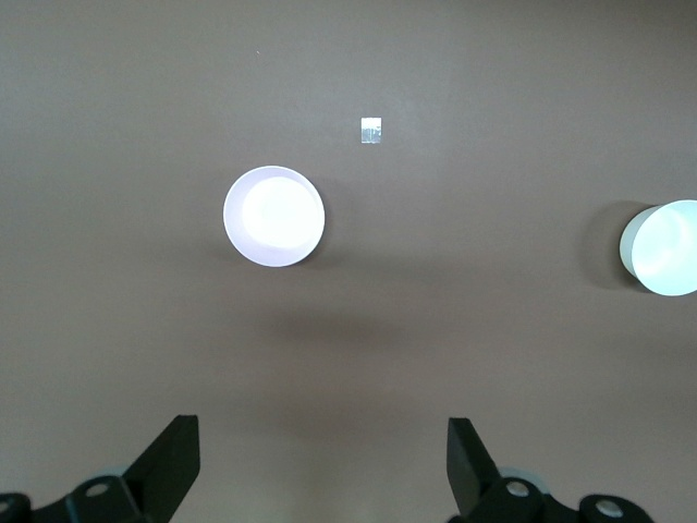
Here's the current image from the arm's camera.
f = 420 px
Operator: How far from the camera would you say the spot at pixel (35, 493) is in centimeters?
Robot: 63.8
Operator: How far is the spot at pixel (535, 449) from where the picture was taken in centimeters?
Robot: 61.7
Operator: Say the depth of the spot at pixel (613, 244). Measure in centimeters.
Robot: 55.2
Operator: How far is the spot at pixel (292, 339) from where the picture was taken in centimeters?
Robot: 58.1
Operator: distance camera the spot at pixel (193, 308)
Measure in centimeters.
Robot: 57.3
Operator: Does the spot at pixel (244, 399) fall at a range of less than 30 cm from the camera?
Robot: no
Operator: what is distance between the spot at pixel (244, 399) and the spot at pixel (193, 308)
Measure in centimeters.
Robot: 14.9
